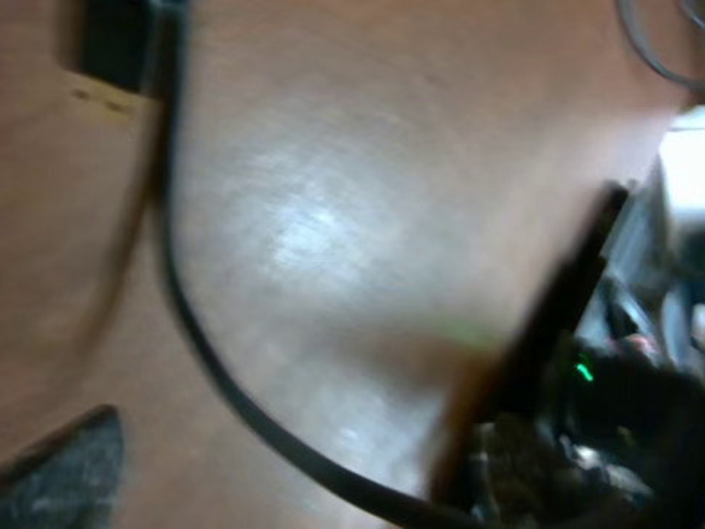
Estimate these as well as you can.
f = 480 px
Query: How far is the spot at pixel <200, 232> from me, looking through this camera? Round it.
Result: around 14 centimetres
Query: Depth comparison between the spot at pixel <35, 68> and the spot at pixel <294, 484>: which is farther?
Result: the spot at pixel <294, 484>
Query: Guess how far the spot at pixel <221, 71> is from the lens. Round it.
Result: around 14 centimetres
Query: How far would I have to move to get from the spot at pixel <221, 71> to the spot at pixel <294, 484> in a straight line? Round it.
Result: around 15 centimetres
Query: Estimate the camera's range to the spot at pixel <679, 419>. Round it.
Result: around 26 centimetres
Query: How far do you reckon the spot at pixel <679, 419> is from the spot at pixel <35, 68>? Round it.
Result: around 32 centimetres
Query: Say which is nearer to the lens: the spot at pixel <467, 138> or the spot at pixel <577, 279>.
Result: the spot at pixel <467, 138>
